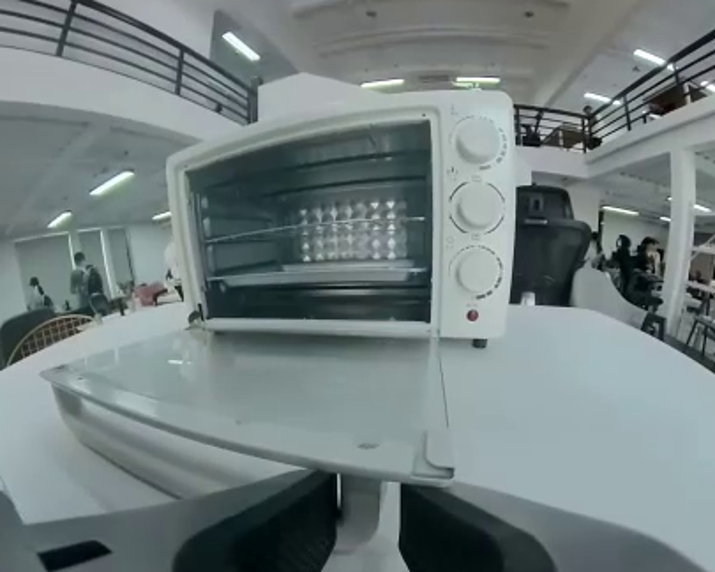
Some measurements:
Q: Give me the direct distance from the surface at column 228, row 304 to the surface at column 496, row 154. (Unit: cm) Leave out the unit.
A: 39.4
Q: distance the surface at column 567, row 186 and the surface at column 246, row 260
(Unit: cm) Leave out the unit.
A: 638.2
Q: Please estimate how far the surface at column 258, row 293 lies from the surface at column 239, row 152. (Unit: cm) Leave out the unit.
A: 19.2
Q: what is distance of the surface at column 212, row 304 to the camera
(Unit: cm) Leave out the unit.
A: 37.7
